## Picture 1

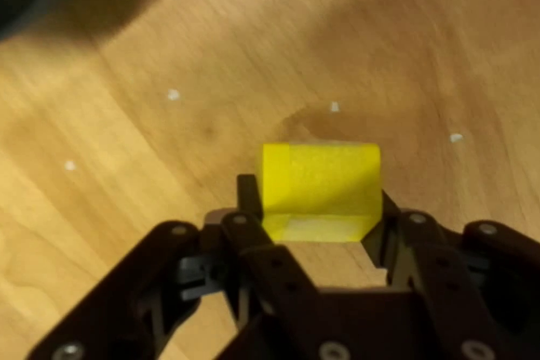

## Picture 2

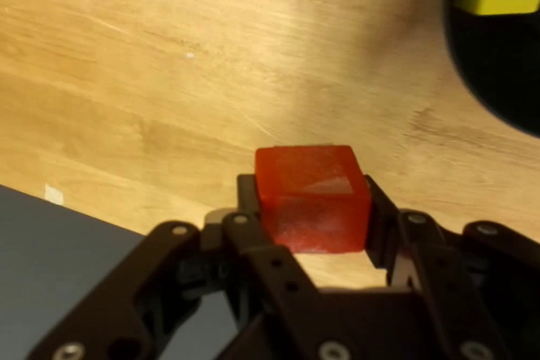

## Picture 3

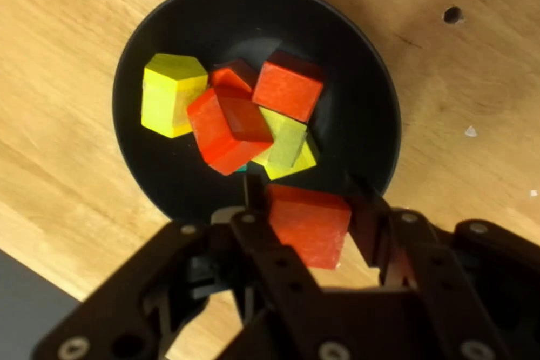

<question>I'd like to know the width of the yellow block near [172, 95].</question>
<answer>The yellow block near [172, 95]: about 32 millimeters.</answer>
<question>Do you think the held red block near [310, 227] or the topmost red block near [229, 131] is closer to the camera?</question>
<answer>That would be the held red block.</answer>
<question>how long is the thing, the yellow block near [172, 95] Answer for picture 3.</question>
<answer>52 millimeters or so.</answer>
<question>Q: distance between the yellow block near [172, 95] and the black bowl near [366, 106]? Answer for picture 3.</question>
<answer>It comes to 115 millimeters.</answer>
